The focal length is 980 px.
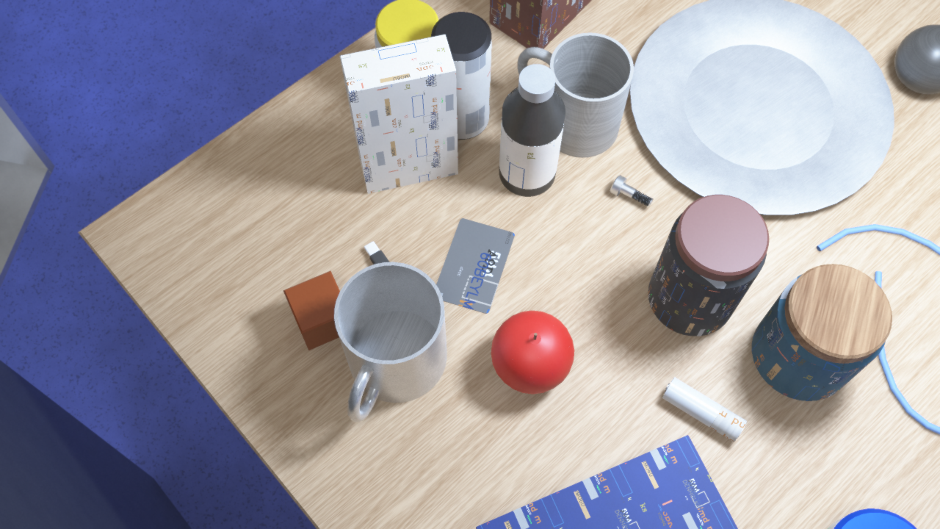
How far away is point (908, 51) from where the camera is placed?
0.95 m

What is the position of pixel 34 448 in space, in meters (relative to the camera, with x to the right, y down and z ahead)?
(-0.367, 0.155, 0.827)

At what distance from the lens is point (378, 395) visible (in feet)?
2.75

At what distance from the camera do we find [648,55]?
989 millimetres

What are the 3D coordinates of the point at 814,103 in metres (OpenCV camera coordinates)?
(0.343, -0.160, 0.976)

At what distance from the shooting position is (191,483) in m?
1.48

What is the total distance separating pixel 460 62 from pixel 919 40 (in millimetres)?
452

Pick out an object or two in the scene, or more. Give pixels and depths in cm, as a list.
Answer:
- bolt (629, 191): 92.3 cm
- jar (708, 264): 76.0 cm

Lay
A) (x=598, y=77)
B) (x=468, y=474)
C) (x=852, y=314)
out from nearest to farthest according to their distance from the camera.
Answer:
(x=852, y=314)
(x=468, y=474)
(x=598, y=77)

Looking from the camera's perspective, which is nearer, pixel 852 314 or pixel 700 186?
pixel 852 314

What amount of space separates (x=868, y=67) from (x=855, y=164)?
0.381 ft

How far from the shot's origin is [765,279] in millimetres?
900

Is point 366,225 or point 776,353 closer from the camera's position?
point 776,353

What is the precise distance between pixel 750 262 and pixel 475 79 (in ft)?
0.95

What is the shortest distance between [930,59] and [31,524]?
0.86 m

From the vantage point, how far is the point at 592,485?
801 mm

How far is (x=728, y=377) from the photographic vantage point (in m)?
0.86

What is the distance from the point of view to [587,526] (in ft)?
2.58
